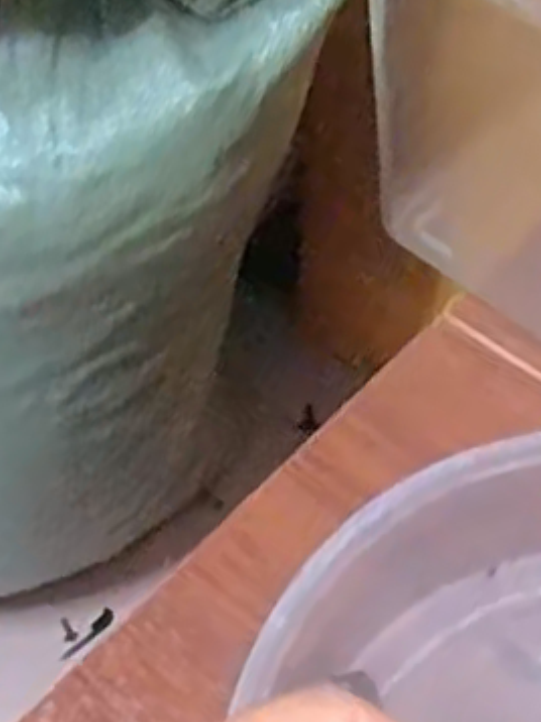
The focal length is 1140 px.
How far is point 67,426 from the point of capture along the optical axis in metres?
0.65

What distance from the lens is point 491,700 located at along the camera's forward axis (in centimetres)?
33.5

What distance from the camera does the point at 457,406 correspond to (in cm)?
40.0

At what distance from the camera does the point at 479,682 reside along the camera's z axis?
0.34 m

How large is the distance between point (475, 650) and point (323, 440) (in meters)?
0.08

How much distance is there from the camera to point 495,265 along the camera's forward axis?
0.46m

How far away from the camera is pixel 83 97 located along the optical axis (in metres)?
0.52

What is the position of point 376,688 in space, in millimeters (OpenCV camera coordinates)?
(29, 92, 333)

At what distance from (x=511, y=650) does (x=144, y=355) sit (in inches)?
12.71

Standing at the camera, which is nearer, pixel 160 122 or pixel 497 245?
pixel 497 245

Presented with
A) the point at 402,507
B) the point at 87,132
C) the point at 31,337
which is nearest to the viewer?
the point at 402,507

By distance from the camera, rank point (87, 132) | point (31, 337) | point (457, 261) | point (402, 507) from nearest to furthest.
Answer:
point (402, 507) < point (457, 261) < point (87, 132) < point (31, 337)

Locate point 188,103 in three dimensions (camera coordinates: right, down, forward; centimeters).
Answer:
(-3.7, -11.8, 51.8)

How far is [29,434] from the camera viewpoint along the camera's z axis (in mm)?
637

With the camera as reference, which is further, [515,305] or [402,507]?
[515,305]

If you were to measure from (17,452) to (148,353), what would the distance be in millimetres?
101

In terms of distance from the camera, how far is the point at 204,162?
0.54m

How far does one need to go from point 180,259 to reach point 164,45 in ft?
0.35

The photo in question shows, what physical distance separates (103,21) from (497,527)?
31.7 centimetres

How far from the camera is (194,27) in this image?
540 millimetres

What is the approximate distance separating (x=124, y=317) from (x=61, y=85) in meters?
0.13

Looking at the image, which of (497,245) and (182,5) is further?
(182,5)

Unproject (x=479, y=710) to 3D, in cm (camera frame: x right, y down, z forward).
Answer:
(5.8, 9.8, 33.3)
